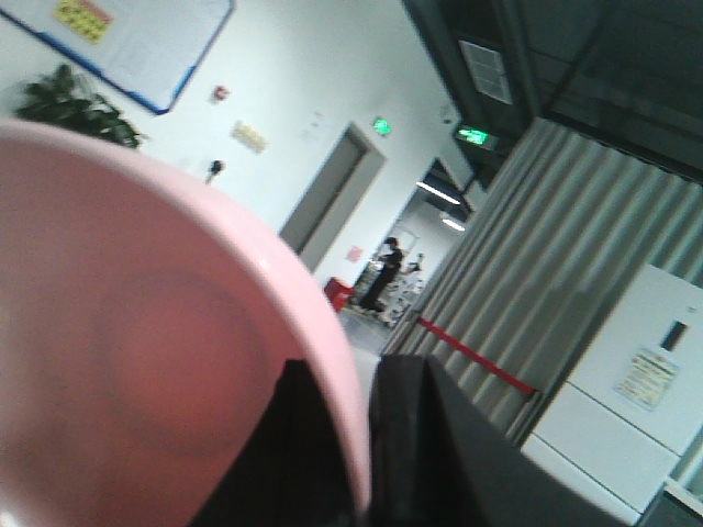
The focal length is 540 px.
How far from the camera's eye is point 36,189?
11.6 centimetres

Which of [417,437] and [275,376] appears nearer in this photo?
[417,437]

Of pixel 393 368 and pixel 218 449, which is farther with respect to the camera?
pixel 218 449

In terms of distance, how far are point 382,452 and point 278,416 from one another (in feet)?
0.060

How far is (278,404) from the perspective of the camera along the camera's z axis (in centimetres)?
9.4

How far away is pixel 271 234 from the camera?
11.0cm

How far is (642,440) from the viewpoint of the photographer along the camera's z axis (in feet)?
8.392

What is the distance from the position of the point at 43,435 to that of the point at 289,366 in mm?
79

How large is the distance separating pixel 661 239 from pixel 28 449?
3834 mm

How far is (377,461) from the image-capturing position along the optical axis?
0.279 ft

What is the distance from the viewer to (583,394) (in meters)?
2.739

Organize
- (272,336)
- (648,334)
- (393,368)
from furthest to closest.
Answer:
(648,334) → (272,336) → (393,368)

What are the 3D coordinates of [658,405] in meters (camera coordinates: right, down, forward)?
(1.458, 0.728, 2.566)

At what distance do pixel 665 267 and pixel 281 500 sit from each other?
149.60 inches

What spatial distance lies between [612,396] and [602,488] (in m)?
0.427

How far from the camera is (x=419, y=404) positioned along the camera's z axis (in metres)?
0.097

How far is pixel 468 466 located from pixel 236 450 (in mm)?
88

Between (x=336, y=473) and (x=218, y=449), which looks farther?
(x=218, y=449)

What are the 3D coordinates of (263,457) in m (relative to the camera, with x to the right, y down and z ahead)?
(-0.013, 0.030, 0.080)

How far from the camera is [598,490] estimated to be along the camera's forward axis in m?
2.590

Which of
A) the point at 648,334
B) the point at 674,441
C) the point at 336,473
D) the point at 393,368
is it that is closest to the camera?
the point at 336,473

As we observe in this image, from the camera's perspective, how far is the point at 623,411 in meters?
2.630

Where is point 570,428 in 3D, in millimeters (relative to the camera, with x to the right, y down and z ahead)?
(1111, 890, 2727)
